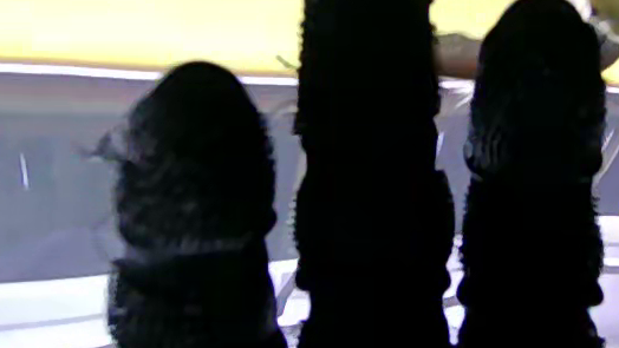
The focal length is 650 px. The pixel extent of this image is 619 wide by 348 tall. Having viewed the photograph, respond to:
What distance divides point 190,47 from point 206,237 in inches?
15.38

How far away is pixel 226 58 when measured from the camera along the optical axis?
488mm

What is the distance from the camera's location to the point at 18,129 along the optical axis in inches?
18.62

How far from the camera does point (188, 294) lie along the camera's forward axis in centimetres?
10.5

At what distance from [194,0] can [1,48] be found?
0.118m

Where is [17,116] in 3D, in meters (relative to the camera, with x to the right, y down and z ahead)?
(-0.187, -0.040, 0.468)

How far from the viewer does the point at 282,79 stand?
512mm

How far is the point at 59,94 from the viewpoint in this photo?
0.469 m

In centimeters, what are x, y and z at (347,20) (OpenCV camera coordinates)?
(0.6, -2.4, 10.0)

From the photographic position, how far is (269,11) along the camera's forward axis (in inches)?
18.71

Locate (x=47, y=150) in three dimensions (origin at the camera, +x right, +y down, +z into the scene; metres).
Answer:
(-0.175, -0.019, 0.489)

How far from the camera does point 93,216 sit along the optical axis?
0.538 m

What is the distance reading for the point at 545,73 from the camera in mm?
98

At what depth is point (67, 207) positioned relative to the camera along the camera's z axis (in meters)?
0.524
